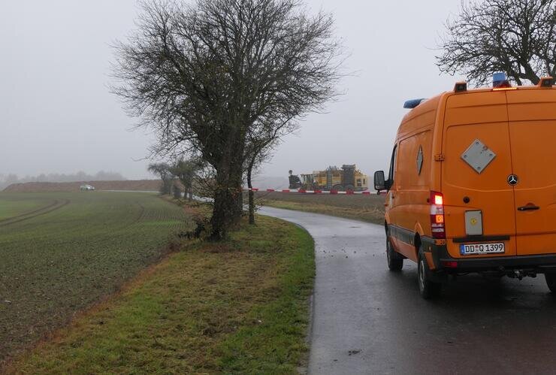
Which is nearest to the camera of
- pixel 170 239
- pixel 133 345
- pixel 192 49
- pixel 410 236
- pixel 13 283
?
pixel 133 345

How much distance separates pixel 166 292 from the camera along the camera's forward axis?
8.30m

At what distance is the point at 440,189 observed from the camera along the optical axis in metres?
6.09

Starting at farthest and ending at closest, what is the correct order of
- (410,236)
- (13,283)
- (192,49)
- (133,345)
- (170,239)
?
(170,239)
(192,49)
(13,283)
(410,236)
(133,345)

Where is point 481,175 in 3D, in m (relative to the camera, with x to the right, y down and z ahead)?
(2.36, -0.14, 6.02)

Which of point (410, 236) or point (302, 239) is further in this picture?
point (302, 239)

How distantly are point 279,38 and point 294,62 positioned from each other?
36.2 inches

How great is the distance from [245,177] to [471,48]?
26.3 feet

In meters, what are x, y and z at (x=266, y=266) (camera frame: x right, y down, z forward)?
(-0.25, 1.68, 11.04)

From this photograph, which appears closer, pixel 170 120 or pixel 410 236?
pixel 410 236

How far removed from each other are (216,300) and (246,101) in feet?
29.3

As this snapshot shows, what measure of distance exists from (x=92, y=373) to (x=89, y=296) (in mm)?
4467

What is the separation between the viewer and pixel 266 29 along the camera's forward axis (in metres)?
16.7

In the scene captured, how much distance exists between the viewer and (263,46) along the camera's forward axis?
680 inches

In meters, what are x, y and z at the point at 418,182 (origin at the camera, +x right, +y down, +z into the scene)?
(1.86, -0.06, 6.90)

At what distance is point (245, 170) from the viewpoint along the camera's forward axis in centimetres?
1562

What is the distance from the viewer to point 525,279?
8211mm

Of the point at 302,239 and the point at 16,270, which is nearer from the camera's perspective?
the point at 16,270

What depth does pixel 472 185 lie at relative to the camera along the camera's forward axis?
19.8 ft

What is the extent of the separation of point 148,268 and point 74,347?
6154mm

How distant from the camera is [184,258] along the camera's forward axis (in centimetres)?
1240

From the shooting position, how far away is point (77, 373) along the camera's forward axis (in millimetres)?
4691

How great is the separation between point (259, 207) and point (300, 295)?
349 inches
